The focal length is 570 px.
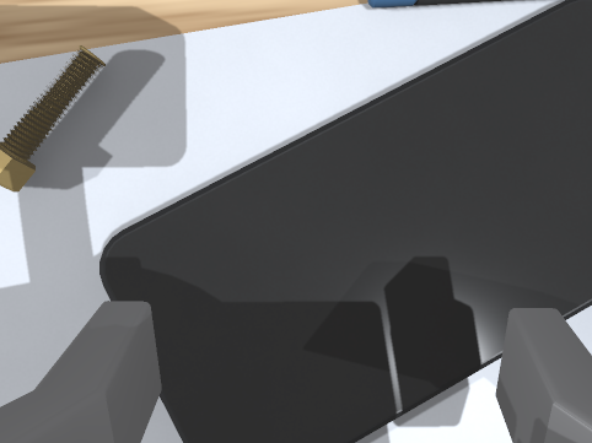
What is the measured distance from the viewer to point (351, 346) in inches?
5.59

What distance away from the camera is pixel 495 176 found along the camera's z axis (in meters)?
0.14

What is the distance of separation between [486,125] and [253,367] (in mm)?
85

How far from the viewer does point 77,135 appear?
152mm

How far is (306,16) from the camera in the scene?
15.4 centimetres

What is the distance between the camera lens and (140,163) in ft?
0.50

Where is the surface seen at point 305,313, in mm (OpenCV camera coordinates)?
(2, 23, 142)

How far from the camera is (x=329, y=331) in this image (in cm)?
14.2

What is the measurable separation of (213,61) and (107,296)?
0.222 ft

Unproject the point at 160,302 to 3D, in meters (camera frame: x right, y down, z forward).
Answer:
(-0.033, 0.020, 0.142)

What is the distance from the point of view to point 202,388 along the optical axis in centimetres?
14.1

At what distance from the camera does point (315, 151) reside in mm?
144

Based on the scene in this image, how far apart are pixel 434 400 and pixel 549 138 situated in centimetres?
7.5
